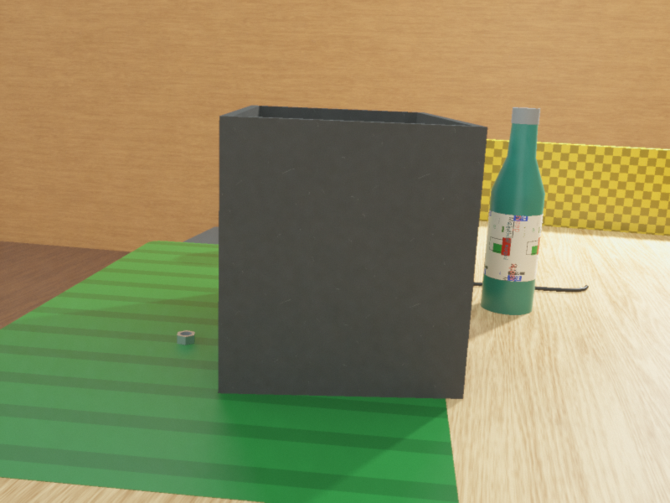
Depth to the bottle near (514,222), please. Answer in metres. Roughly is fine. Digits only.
0.78
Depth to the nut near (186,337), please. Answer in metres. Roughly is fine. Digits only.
0.67
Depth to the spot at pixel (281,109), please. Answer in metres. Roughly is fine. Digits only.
0.80
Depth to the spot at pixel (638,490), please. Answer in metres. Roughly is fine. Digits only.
0.45
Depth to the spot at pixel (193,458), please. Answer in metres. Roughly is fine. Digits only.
0.47
